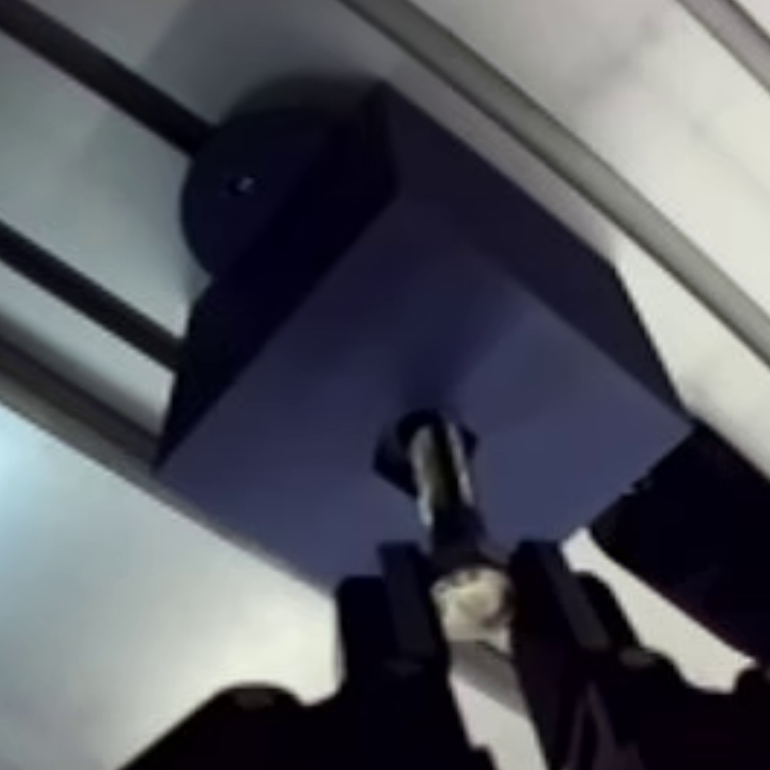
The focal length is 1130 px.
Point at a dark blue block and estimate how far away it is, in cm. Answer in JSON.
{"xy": [409, 296], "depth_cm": 19.1}
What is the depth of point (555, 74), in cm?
23.2
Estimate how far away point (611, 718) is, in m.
0.126
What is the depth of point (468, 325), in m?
0.193
